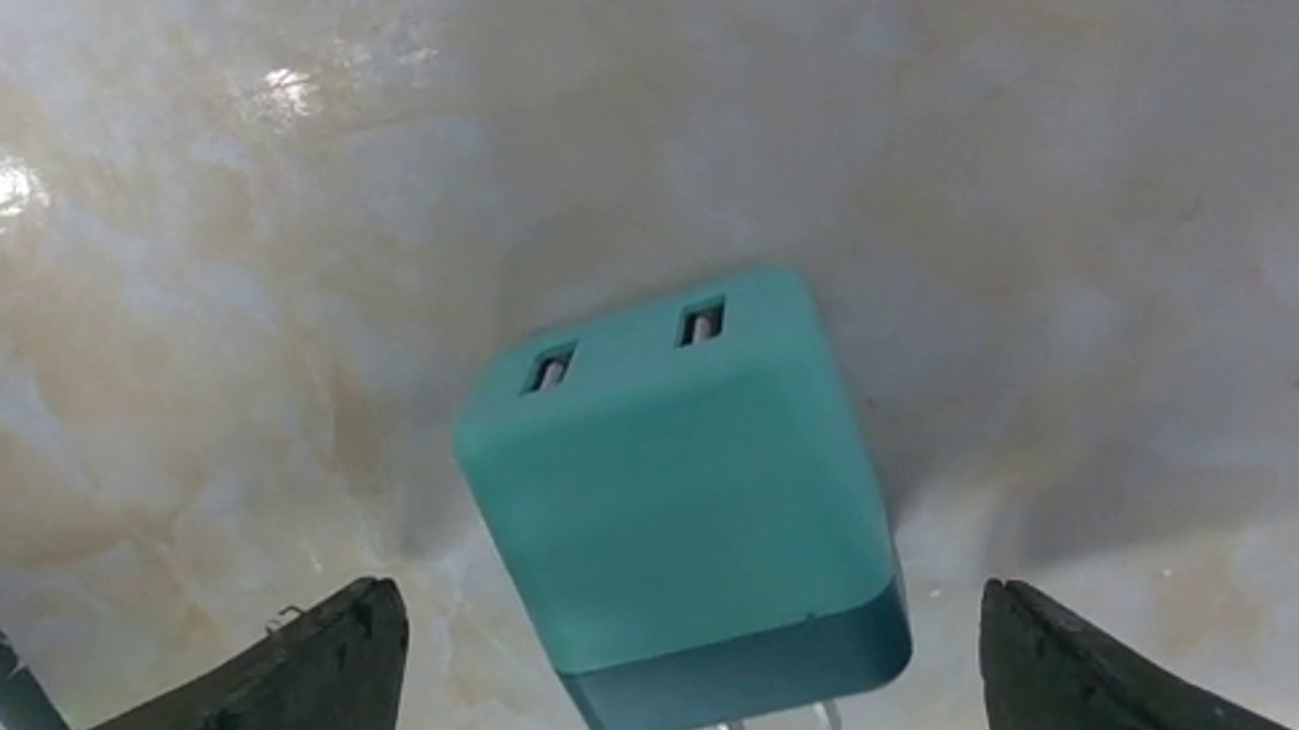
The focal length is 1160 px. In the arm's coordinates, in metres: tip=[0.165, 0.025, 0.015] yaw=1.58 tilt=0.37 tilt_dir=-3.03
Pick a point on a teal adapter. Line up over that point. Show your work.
Teal adapter: at (661, 455)
Spot straight below the gripper: (684, 586)
Error right in the image: about -0.002 m
Error up in the image: about 0.029 m
Image right, in the arm's axes = (cos(yaw), sin(yaw)) = (cos(1.58), sin(1.58)) = (-0.009, 1.000)
Image up, in the arm's axes = (-sin(yaw), cos(yaw)) = (-1.000, -0.009)
Move = error right * image right + error up * image up = -0.002 * (-0.009, 1.000) + 0.029 * (-1.000, -0.009) = (-0.029, -0.002) m
Goal = tip + move = (0.165, 0.025) + (-0.029, -0.002) = (0.136, 0.023) m
Distance to move = sqrt((-0.029)^2 + (-0.002)^2) = 0.029 m
Lined up to begin with (within 0.02 m)? 0.029 >= 0.02, so no
